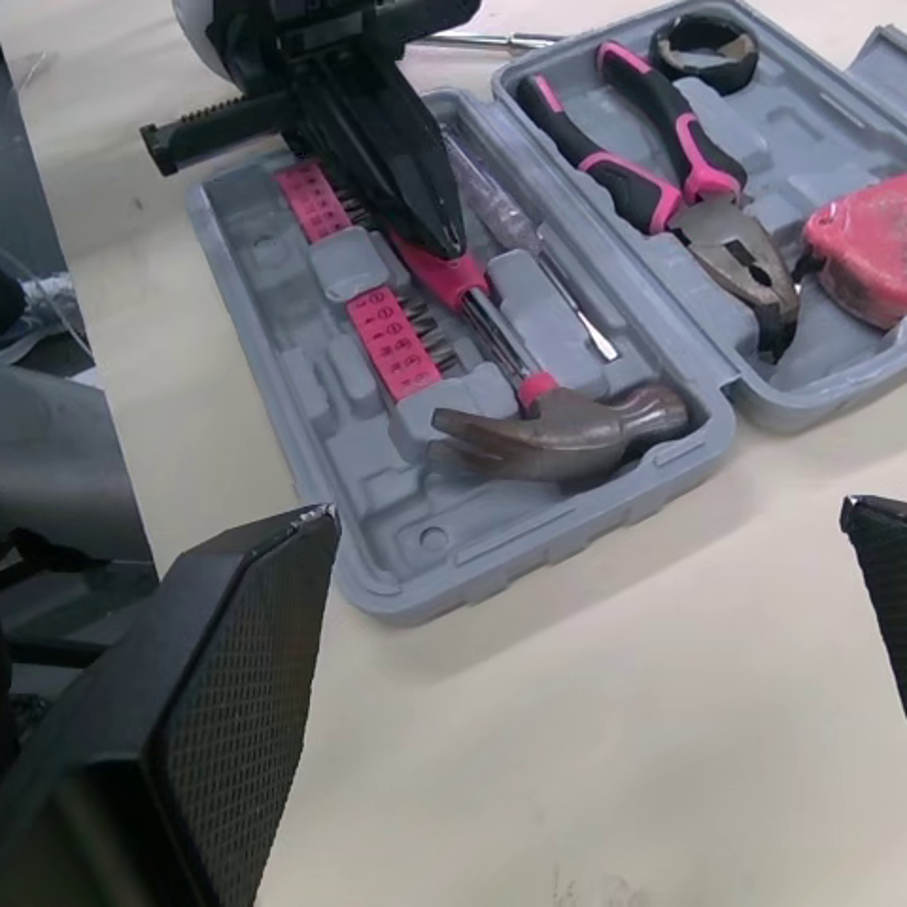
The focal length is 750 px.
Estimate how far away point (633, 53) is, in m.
0.304
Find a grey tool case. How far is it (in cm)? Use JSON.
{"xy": [460, 539], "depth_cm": 21.2}
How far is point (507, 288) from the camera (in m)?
0.250
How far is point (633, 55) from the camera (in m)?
0.303
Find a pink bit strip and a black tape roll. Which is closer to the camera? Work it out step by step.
Pink bit strip: at (375, 310), depth: about 24.5 cm
Black tape roll: at (703, 42), depth: about 32.9 cm
Comparison: 24.5 < 32.9
Closer to the camera: pink bit strip
